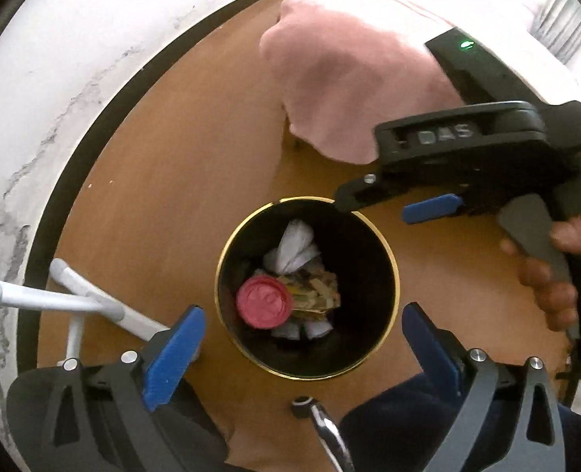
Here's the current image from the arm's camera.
### The red cup lid located at [264, 302] or the point at [302, 138]: which one is nearer the camera? Answer in JSON.
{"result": "red cup lid located at [264, 302]"}

### Say how far the white face mask located at [294, 243] is from the pink bedspread located at [359, 80]. (in cm) Answer in JSON.
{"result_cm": 27.1}

### quick check: the pink bedspread located at [359, 80] or the white face mask located at [294, 243] closer to cam? Answer in JSON.
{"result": "pink bedspread"}

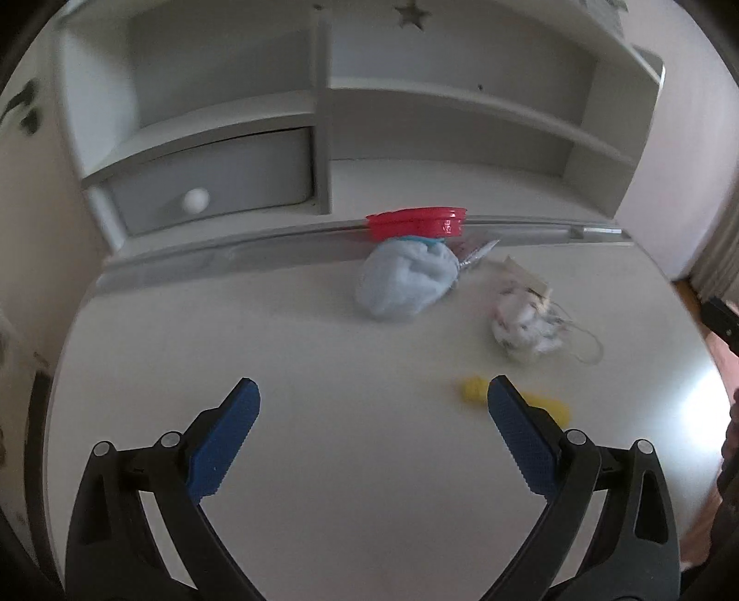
### The point at [189, 163] or the yellow scrap located at [476, 389]: which one is nearer the camera? Answer in JSON.
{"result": "yellow scrap located at [476, 389]"}

### Say how far the white desk located at [324, 370] is from the crumpled white paper wad located at [524, 323]. (in cm) Answer in JSON.
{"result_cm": 13.6}

